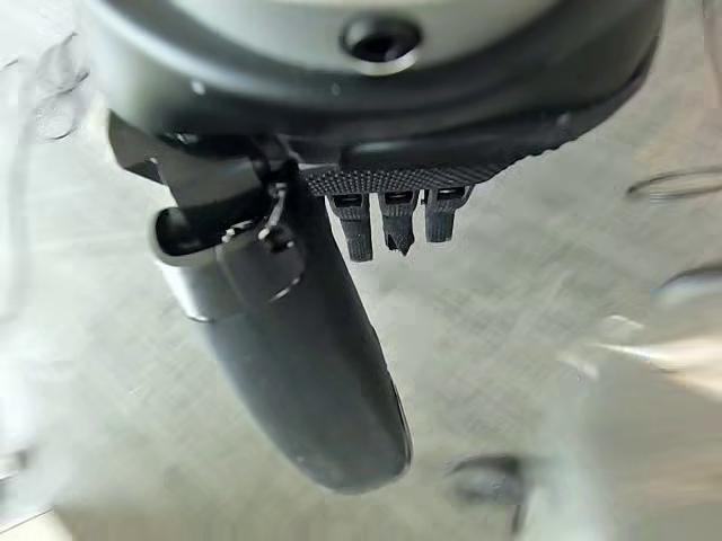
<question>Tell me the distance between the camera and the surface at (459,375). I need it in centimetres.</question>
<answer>around 60.6 centimetres</answer>
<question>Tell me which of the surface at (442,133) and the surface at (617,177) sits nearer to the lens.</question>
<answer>the surface at (442,133)</answer>
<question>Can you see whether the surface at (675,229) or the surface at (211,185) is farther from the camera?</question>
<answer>the surface at (675,229)</answer>
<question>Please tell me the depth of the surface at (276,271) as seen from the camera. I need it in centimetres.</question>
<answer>around 6.4 centimetres</answer>
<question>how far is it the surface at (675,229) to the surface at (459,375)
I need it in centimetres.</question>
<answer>around 39.2 centimetres</answer>
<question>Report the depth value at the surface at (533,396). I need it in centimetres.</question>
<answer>around 56.0 centimetres</answer>
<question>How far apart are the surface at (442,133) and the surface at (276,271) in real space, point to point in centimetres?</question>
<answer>around 3.8 centimetres</answer>
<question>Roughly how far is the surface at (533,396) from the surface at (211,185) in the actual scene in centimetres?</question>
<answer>around 62.5 centimetres</answer>
